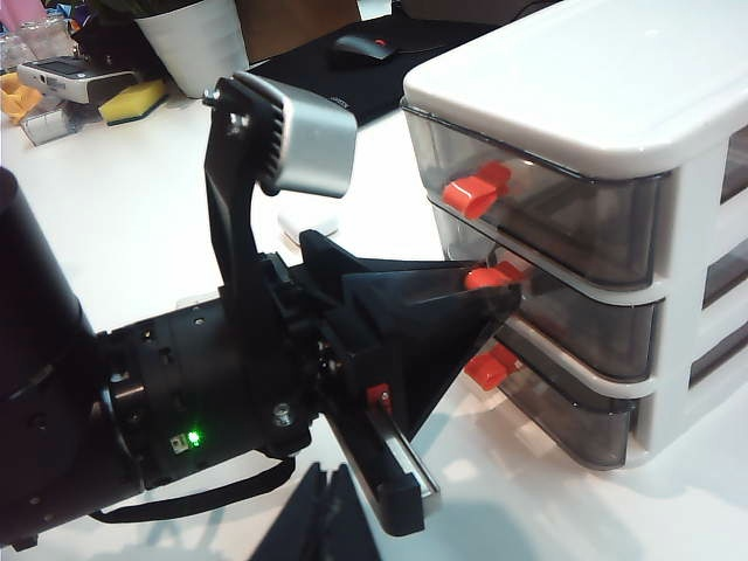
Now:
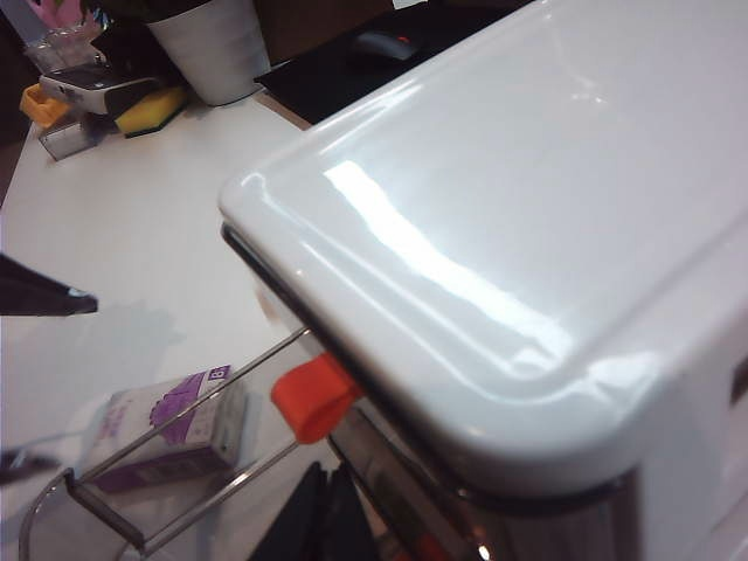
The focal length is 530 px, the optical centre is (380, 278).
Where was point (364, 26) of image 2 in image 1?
[336, 33]
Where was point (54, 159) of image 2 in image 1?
[33, 144]
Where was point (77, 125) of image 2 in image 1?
[59, 112]
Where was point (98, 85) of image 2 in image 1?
[80, 76]
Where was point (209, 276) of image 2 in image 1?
hidden
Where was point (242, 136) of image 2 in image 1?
hidden
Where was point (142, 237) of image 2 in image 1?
[152, 203]
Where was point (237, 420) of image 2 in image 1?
hidden
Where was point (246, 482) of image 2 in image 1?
hidden
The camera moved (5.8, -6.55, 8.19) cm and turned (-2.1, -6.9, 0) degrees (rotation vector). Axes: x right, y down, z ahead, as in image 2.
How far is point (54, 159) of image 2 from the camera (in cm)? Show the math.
Match in image 1: (33, 144)
Lens distortion: small
With the camera's turn undone = (33, 144) rotated by (2.1, 6.9, 0) degrees = (115, 133)
Disparity in x = 115 - 54 = 61 px
Pixels from centre = 115 - 380 = -265 px
Depth = (focal length * move right - pixels from centre * move ahead) / disparity = (530 * 5.8 - (-265) * 8.19) / 61 = (3074 - (-2170.35)) / 61 = 5244.35 / 61 = 86.0 cm
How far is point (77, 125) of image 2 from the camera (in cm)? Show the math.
Match in image 1: (59, 112)
Lens distortion: small
With the camera's turn undone = (59, 112) rotated by (2.1, 6.9, 0) degrees = (138, 101)
Disparity in x = 138 - 77 = 61 px
Pixels from centre = 138 - 380 = -242 px
Depth = (focal length * move right - pixels from centre * move ahead) / disparity = (530 * 5.8 - (-242) * 8.19) / 61 = (3074 - (-1981.98)) / 61 = 5055.98 / 61 = 82.9 cm
